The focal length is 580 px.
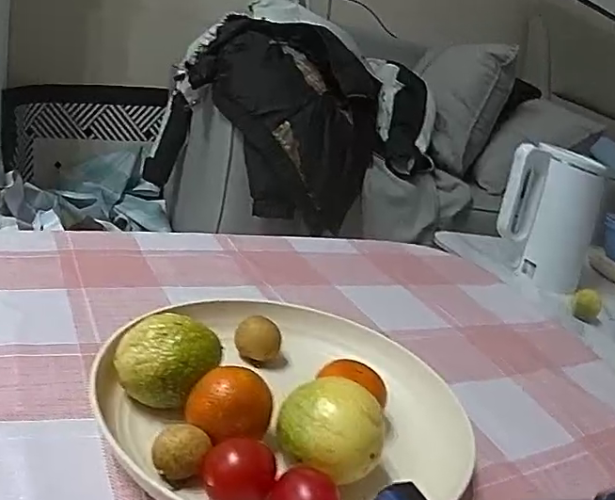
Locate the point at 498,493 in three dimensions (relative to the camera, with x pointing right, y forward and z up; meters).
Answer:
(0.127, 0.323, -0.141)

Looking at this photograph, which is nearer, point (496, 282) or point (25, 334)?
point (25, 334)

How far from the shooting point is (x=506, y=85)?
197.6 cm

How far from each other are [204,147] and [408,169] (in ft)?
1.87

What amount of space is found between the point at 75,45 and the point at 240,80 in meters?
0.90

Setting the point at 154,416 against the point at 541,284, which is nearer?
the point at 154,416

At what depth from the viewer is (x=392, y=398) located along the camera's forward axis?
0.39m

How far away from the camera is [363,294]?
56.0cm

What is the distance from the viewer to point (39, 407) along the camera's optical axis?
30.6 cm

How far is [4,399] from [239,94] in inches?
46.81

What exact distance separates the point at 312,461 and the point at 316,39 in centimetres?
137.8

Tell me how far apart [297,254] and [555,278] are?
0.70 m

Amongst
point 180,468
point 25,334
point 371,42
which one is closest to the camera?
point 180,468

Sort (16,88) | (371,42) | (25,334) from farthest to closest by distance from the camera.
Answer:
1. (371,42)
2. (16,88)
3. (25,334)

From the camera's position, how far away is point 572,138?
1946 mm

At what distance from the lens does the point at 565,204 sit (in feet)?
3.48

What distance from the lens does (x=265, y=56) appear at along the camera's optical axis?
1439 mm

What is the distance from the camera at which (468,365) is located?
46.0 centimetres

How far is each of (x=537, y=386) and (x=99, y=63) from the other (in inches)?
76.94

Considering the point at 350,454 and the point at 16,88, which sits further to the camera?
the point at 16,88

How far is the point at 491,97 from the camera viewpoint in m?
1.95

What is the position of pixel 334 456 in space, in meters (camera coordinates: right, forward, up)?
(0.017, 0.271, -0.098)

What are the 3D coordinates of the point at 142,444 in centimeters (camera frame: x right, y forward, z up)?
(-8.7, 29.3, -10.6)
